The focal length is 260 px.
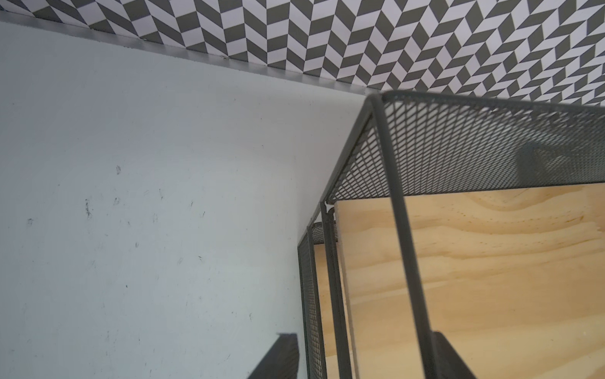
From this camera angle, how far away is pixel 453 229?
0.554 ft

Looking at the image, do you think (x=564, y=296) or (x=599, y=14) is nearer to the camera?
(x=564, y=296)

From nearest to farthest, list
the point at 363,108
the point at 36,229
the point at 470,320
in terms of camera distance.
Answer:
1. the point at 363,108
2. the point at 470,320
3. the point at 36,229

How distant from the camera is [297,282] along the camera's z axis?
0.967 feet

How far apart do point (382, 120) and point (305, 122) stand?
282mm

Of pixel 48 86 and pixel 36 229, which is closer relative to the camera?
pixel 36 229

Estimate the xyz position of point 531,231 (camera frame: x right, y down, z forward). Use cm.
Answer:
(17.6, 3.0, 17.3)

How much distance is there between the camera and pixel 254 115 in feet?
1.130

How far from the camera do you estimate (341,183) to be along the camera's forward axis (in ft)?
0.448

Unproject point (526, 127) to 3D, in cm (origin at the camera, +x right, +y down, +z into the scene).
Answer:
(10.3, -2.7, 10.4)

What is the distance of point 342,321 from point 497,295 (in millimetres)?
112

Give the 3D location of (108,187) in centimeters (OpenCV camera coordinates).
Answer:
(-19.3, -0.2, 29.6)

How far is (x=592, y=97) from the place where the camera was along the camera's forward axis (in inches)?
15.10

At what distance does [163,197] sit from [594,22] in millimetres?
555

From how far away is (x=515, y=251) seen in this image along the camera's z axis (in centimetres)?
16.8

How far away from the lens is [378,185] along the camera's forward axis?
0.454 feet

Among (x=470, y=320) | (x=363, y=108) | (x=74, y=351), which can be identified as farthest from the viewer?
(x=74, y=351)

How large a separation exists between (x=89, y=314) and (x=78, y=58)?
25.6 cm

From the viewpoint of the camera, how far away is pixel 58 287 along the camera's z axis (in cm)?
26.8

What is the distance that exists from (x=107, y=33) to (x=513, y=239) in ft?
1.545

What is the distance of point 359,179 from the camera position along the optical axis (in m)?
0.131

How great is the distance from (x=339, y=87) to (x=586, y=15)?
32.0 centimetres

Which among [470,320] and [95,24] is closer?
[470,320]
